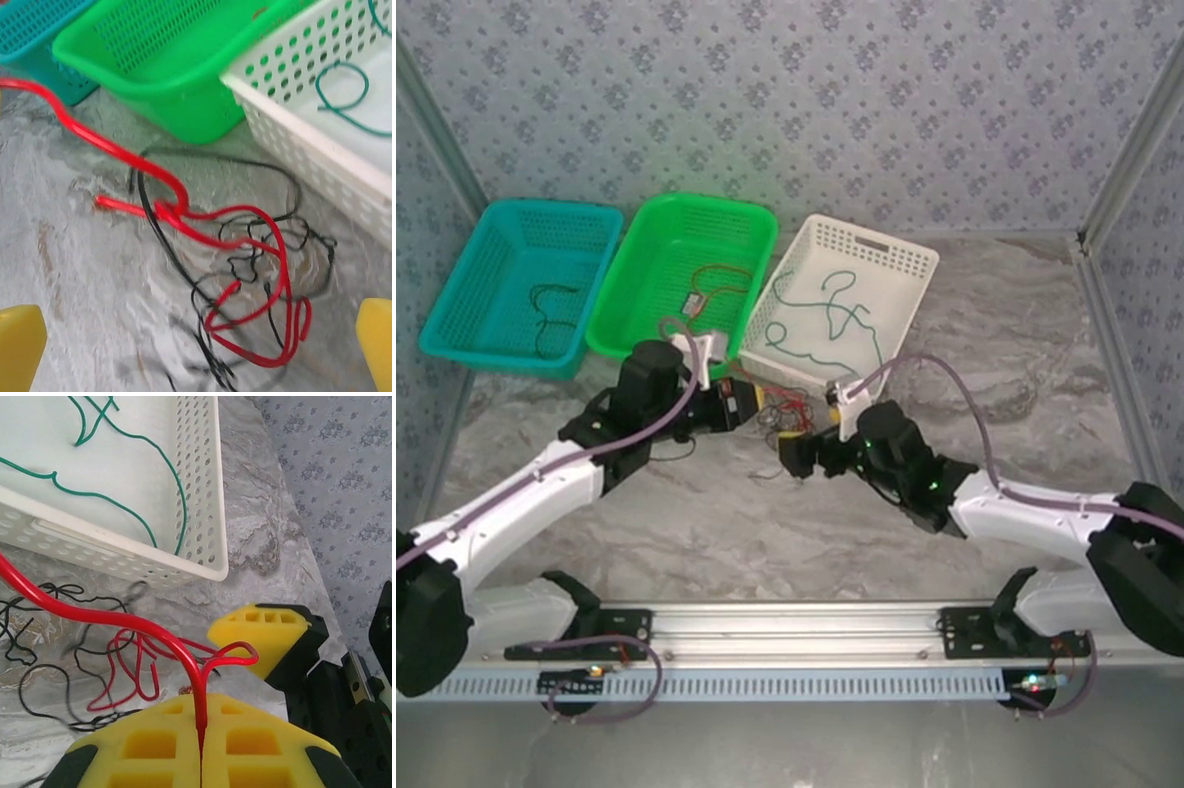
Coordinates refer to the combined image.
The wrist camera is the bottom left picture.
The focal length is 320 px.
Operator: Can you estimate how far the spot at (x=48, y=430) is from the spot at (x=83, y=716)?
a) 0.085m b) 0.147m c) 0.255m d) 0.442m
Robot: c) 0.255m
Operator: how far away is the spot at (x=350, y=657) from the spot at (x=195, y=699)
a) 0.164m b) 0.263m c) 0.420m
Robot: a) 0.164m
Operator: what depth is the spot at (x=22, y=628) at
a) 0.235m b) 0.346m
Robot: a) 0.235m
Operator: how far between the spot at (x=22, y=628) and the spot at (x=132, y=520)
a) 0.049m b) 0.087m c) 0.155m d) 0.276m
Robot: c) 0.155m
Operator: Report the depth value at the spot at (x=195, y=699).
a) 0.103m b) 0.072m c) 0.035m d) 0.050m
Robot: b) 0.072m
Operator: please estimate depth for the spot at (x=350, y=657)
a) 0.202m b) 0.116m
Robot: a) 0.202m
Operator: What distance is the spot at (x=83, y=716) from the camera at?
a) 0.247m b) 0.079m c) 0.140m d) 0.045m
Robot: a) 0.247m
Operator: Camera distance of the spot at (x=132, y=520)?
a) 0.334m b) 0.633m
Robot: a) 0.334m
